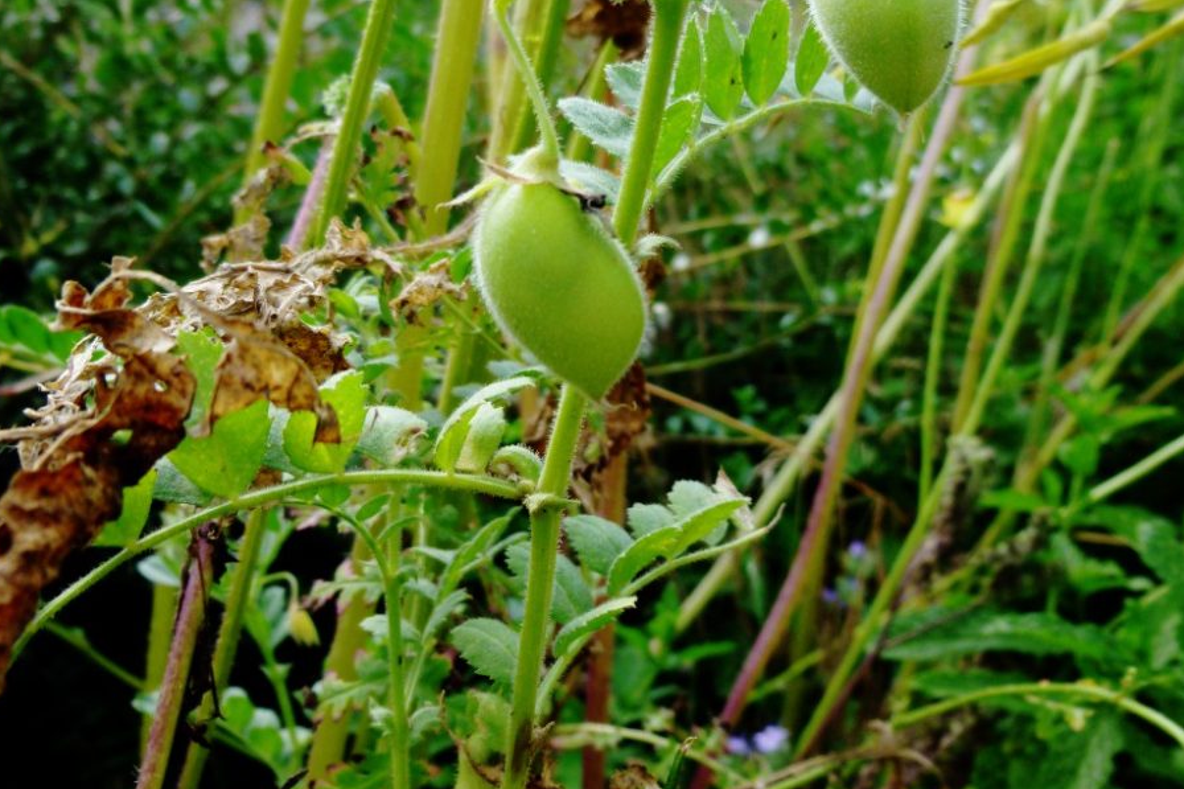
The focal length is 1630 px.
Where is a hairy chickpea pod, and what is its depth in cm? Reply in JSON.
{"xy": [559, 284], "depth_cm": 15.7}
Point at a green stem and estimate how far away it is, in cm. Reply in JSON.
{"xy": [567, 436], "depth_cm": 16.9}
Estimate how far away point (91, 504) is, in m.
0.149
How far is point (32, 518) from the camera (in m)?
0.147
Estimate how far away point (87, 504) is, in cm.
14.8
